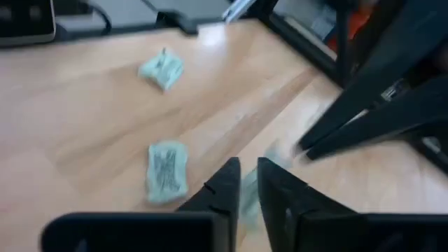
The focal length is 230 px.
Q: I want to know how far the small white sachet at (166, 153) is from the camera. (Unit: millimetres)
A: 174
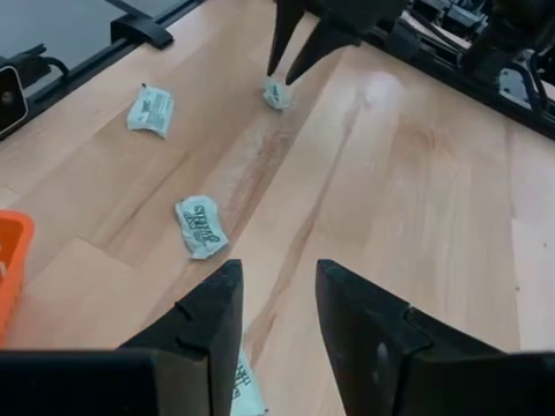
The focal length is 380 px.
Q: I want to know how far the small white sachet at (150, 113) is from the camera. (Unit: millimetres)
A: 317
